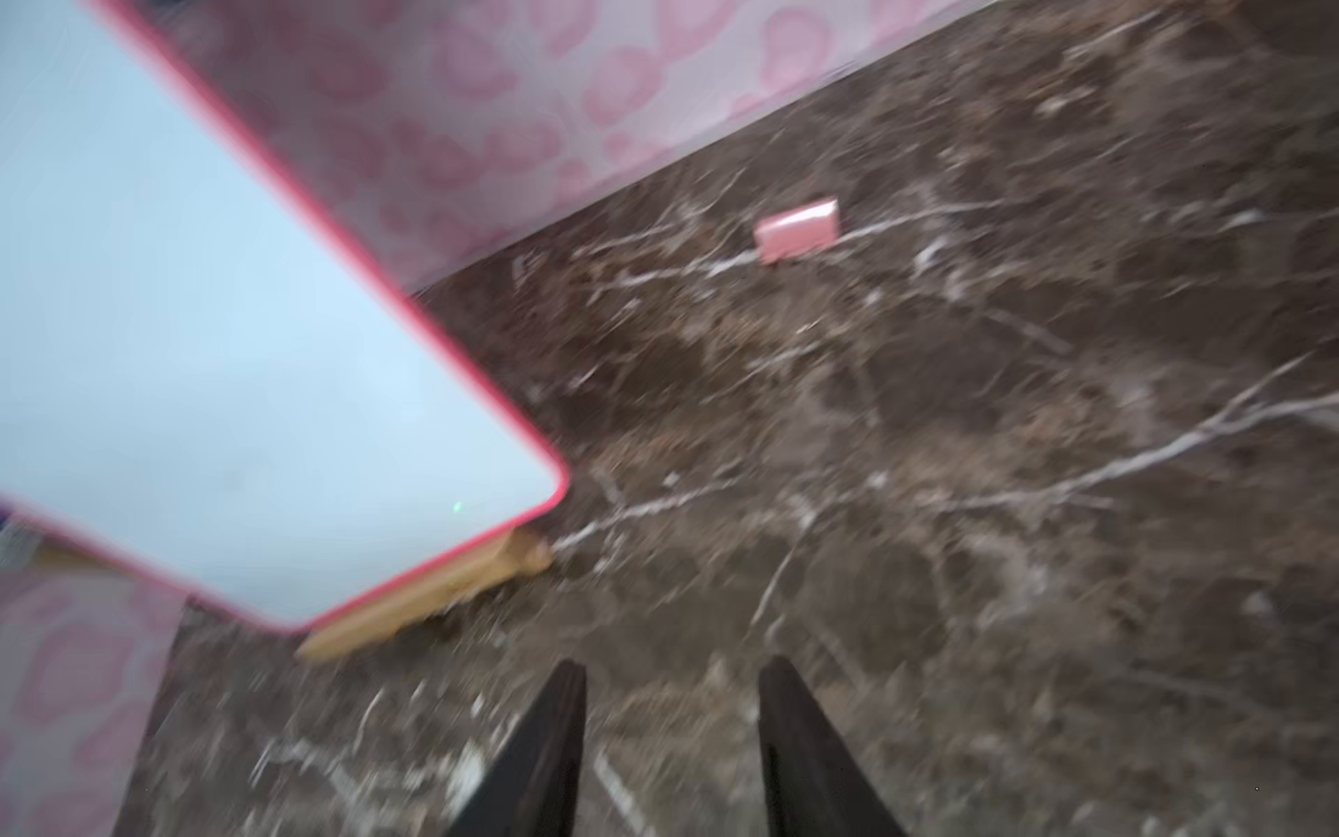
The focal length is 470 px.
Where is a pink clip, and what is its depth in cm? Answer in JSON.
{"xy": [802, 231], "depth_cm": 31.0}
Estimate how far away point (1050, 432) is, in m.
0.227
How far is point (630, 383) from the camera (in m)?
0.352
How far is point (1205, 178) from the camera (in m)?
0.232
